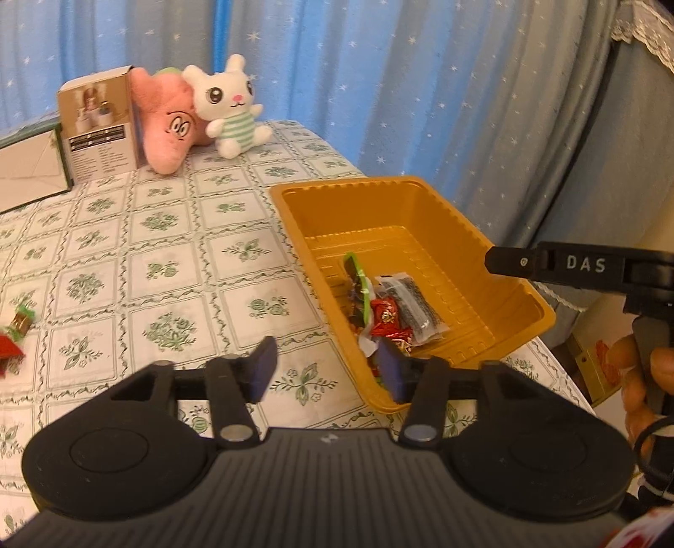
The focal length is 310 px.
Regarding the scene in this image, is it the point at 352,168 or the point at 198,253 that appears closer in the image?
the point at 198,253

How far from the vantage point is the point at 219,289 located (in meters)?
0.314

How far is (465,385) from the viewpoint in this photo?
85 millimetres

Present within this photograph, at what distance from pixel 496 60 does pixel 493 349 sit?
0.949 meters

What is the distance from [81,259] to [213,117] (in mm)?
319

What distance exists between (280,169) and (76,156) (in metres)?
0.382

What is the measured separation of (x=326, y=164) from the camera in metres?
0.546

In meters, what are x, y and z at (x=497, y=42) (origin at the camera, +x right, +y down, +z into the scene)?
(0.511, -0.678, 0.675)

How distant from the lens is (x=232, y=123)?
492 millimetres

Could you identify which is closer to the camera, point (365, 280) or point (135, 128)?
point (365, 280)

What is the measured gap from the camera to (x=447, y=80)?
76.9cm

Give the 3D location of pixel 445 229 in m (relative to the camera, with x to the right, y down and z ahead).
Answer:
(0.147, -0.046, 0.376)

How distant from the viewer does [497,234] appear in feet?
3.639

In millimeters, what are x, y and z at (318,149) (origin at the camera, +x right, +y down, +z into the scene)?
(-21, -232, 598)

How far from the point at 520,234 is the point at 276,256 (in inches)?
45.44

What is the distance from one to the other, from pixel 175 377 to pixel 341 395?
189mm

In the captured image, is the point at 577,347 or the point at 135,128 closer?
the point at 135,128

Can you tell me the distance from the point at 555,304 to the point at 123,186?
139.4 centimetres

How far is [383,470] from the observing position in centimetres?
5.0

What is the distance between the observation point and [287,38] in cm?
58.4

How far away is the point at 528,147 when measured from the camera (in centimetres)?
86.9

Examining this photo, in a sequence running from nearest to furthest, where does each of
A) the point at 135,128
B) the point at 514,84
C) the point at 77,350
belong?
the point at 77,350
the point at 135,128
the point at 514,84

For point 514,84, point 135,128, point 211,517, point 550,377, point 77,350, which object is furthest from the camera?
point 514,84
